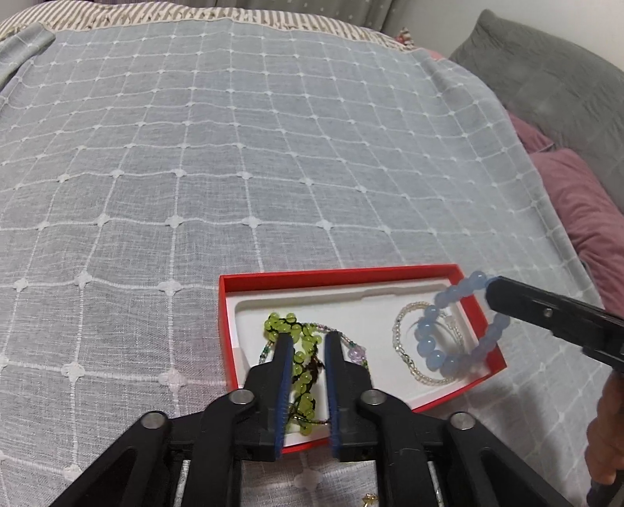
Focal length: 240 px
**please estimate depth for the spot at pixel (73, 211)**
0.201 meters

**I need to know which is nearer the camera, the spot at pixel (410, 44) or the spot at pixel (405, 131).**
the spot at pixel (405, 131)

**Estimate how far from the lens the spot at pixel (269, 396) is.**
0.080 meters

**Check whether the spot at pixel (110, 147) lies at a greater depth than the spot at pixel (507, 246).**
nope

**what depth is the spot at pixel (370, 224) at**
0.304 meters

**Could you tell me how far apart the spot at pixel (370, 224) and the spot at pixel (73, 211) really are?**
0.310 meters

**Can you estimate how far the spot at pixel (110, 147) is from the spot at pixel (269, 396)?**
0.358 meters

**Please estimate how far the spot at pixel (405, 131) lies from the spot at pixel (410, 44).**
0.428 meters

